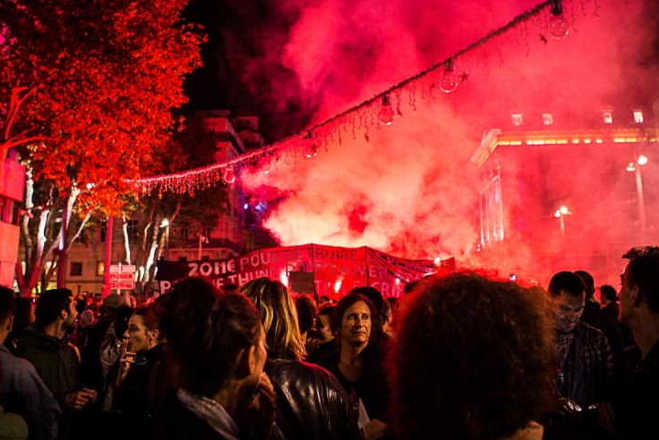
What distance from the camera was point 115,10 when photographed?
57.3ft

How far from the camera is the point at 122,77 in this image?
17.7 metres

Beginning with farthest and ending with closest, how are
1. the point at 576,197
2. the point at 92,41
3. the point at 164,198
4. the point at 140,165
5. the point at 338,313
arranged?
the point at 576,197
the point at 164,198
the point at 140,165
the point at 92,41
the point at 338,313

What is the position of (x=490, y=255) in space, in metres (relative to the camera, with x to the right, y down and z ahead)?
(17.66, 3.84, 66.28)

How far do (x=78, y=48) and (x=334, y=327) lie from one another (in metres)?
14.7

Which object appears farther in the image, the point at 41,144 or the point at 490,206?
the point at 490,206

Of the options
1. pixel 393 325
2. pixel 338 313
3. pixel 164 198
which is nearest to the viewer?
pixel 393 325

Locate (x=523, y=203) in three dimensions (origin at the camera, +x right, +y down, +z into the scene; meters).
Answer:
(21.43, -1.78, 66.48)

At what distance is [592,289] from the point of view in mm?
7678

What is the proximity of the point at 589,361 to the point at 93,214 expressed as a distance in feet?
126

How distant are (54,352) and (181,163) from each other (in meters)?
19.1

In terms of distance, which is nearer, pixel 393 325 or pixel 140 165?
pixel 393 325

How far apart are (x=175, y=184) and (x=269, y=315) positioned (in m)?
15.8

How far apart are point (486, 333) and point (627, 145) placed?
69375 millimetres

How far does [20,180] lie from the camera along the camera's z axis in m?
31.1

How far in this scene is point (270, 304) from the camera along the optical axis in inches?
159

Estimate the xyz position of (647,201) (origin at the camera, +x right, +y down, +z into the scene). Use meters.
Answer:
(28.35, -1.69, 53.69)

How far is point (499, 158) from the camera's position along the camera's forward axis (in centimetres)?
6927

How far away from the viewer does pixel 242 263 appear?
13402 millimetres

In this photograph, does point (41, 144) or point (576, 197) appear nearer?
point (41, 144)

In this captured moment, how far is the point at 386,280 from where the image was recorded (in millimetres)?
13220

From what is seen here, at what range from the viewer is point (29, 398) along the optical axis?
14.7 feet

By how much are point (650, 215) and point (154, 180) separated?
46987mm
